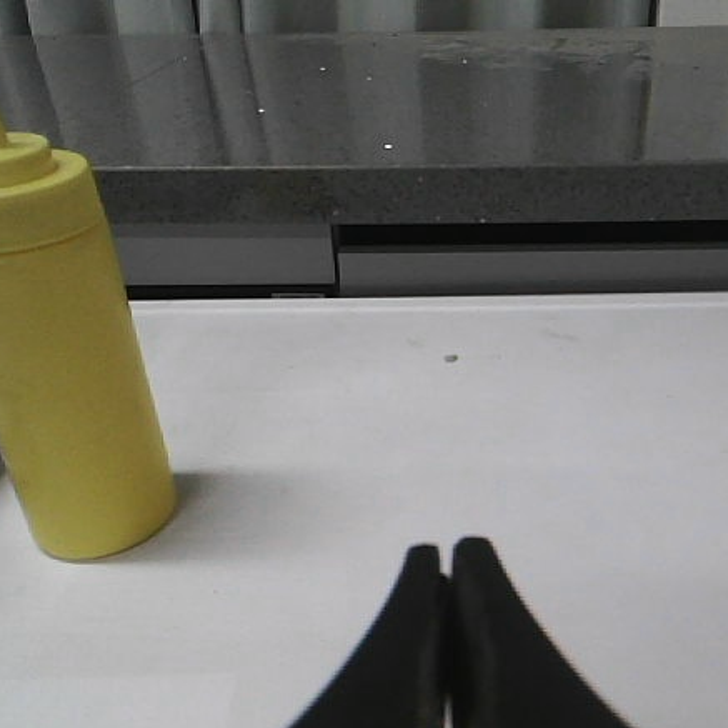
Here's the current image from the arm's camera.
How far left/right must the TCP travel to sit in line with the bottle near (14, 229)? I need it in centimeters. 15.0 cm to the left.
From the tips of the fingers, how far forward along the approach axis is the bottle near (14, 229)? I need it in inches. 7.1 in.
